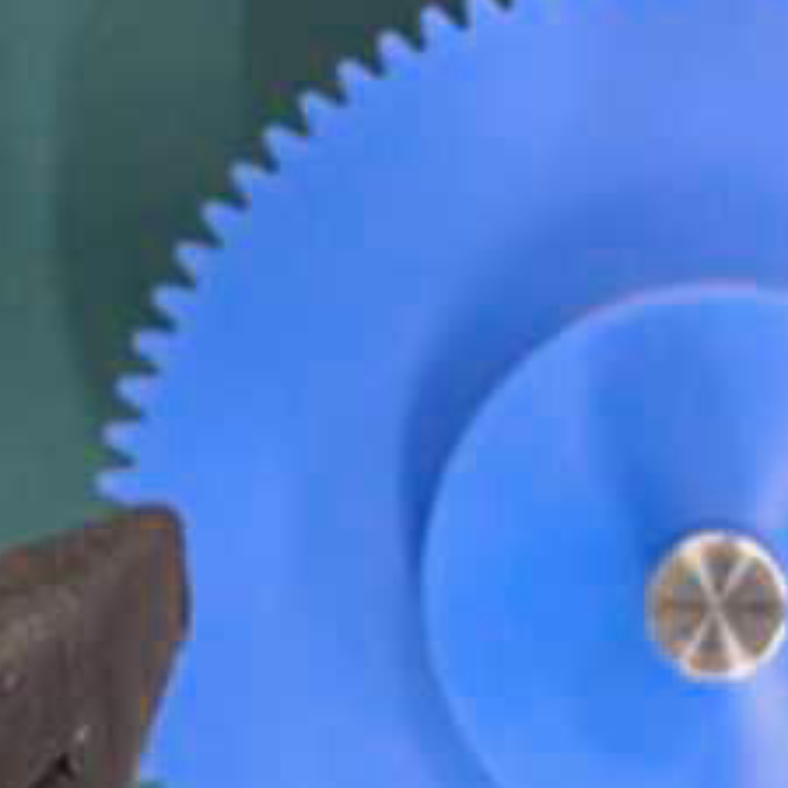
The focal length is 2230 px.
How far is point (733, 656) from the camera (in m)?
0.192
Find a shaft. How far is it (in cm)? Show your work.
Pixel: (719, 600)
Edge pixels: (717, 530), (717, 677)
Span in pixels = 677 - 530 = 147 px
True span ≈ 1.3 cm
Depth = focal length × true span / span in pixels = 2230 × 1.3 / 147 = 19.7 cm
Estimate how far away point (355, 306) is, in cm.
21.9
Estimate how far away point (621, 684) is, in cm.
21.0
